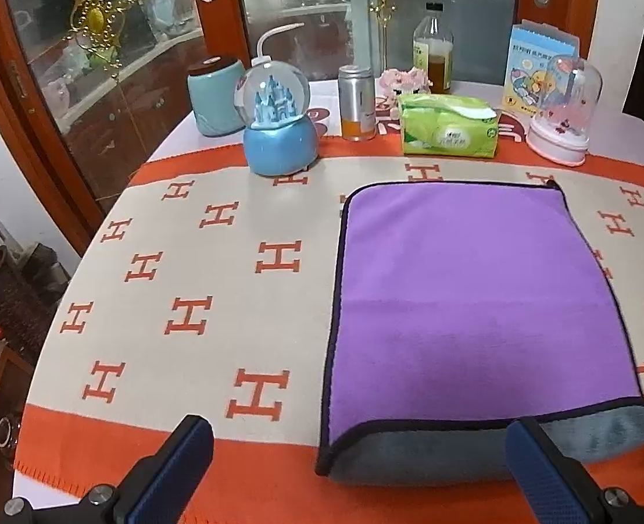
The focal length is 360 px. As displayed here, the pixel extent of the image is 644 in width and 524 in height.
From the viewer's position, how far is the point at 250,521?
0.207m

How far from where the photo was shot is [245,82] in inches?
15.72

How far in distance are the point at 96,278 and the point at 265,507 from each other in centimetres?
36.2

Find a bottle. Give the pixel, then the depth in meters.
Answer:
(432, 59), 0.565 meters

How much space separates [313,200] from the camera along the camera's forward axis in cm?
43.5

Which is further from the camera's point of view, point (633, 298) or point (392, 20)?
point (392, 20)

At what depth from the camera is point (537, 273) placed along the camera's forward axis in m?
0.317

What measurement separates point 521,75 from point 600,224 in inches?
13.87

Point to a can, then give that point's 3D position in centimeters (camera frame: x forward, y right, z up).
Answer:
(357, 108), at (49.0, 4.7, 22.7)

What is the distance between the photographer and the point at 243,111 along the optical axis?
419mm

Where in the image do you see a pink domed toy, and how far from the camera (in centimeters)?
(560,111), 41.6 centimeters

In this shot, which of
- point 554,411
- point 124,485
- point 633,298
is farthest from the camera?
point 633,298

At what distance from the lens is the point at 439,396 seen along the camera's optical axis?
0.250 metres

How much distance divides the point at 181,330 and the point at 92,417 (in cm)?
13.2

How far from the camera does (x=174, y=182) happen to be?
1.718ft

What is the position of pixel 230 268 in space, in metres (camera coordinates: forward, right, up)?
(0.377, -0.098, -0.006)

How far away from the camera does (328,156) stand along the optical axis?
1.645 feet

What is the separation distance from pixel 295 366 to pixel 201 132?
0.534 meters

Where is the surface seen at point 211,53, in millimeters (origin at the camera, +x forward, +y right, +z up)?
(714, -264, 497)

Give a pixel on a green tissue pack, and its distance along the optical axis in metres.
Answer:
[447,125], 0.440 metres

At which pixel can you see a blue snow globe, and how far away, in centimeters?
(276,122), 43.8 centimeters

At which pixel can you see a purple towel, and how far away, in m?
(467,297), 0.308 m

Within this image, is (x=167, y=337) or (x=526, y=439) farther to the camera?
(x=167, y=337)
